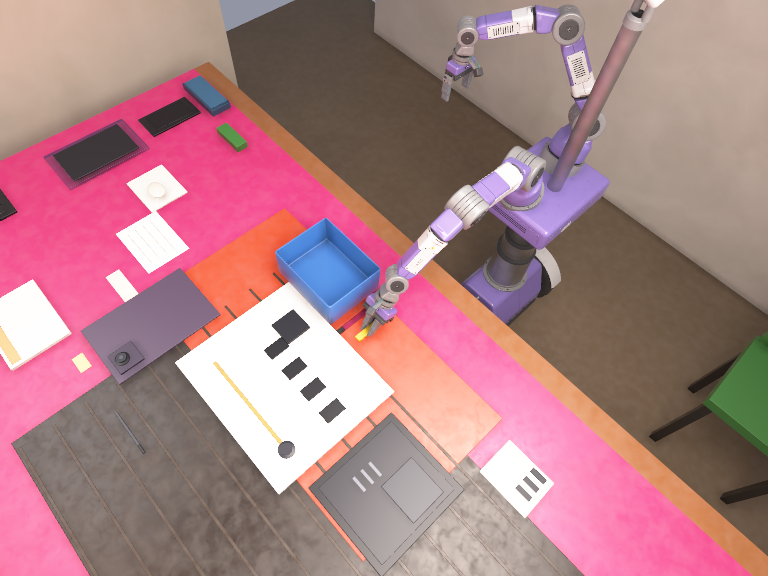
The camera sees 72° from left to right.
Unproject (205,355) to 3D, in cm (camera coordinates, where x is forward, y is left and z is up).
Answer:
(165.5, 55.4, -21.0)

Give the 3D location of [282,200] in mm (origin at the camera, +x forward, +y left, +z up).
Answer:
(2013, 383, 330)

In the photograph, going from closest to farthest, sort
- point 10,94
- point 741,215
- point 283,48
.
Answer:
point 10,94 < point 741,215 < point 283,48

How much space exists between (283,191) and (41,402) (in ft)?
3.452

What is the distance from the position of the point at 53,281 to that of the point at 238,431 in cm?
85.0

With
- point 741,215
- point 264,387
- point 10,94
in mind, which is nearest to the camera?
point 264,387

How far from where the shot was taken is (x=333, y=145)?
323.9 centimetres

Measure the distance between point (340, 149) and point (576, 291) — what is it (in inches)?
62.71

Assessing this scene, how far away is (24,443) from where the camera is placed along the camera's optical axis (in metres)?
1.509

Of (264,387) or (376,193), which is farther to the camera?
(376,193)

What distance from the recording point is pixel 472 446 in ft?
5.149

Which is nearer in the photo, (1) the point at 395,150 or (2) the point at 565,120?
(2) the point at 565,120

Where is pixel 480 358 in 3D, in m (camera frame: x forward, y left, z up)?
(1.728, -0.313, -0.228)

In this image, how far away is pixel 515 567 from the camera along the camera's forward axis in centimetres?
141.6

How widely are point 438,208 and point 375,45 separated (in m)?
1.488

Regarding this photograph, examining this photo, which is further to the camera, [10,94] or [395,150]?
[395,150]

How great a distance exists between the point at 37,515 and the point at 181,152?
1.338 meters

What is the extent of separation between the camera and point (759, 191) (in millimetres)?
2451

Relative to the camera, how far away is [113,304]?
1755 millimetres

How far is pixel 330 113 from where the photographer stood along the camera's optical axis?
337.8 cm

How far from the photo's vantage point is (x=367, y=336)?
1732mm

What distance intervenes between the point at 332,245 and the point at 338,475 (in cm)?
79.0

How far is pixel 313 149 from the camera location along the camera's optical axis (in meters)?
3.213
